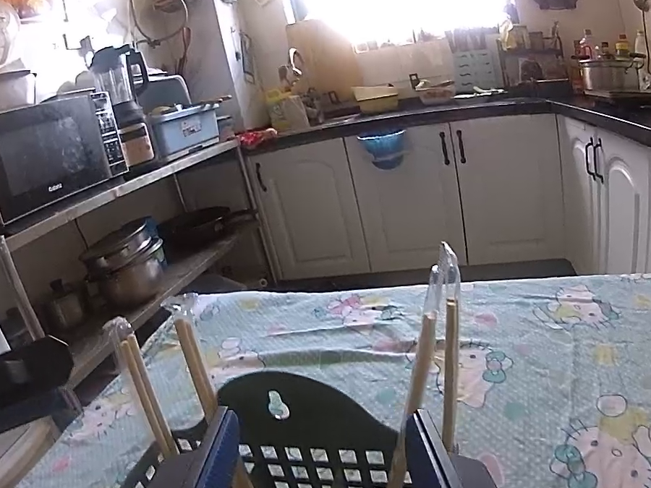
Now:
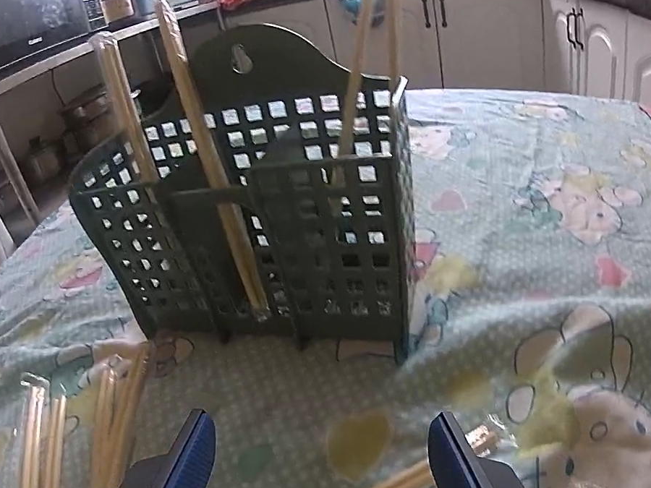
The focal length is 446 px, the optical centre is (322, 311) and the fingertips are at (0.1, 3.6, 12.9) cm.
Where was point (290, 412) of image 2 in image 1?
out of view
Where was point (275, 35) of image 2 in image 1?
[312, 386]
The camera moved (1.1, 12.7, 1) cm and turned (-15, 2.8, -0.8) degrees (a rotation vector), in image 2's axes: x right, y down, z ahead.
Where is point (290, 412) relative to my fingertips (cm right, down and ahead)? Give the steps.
Same point in image 1: out of view, so can't triangulate
Estimated depth ≈ 21.3 cm
Right of the camera = (x - centre x) × depth / focal length = (290 - 322) × 21.3 / 446 = -1.5 cm
Down from the camera = (y - centre y) × depth / focal length = (412 - 311) × 21.3 / 446 = 4.8 cm
From the fingertips = (right, down, depth) - fingertips = (-1.5, 4.8, 21.3) - (0.1, 3.6, 12.9) = (-1.6, 1.2, 8.4) cm
Between the fingers? no
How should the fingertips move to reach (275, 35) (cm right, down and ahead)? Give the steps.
Same point in image 1: (312, 386)
Lens distortion: too large to triangulate
Estimated depth ≈ 20.2 cm
Right of the camera ≈ -2.5 cm
Down from the camera ≈ -14.6 cm
From the fingertips = (right, down, depth) - fingertips = (-2.5, -14.6, 20.2) - (0.1, 3.6, 12.9) = (-2.6, -18.2, 7.3) cm
Between the fingers? no
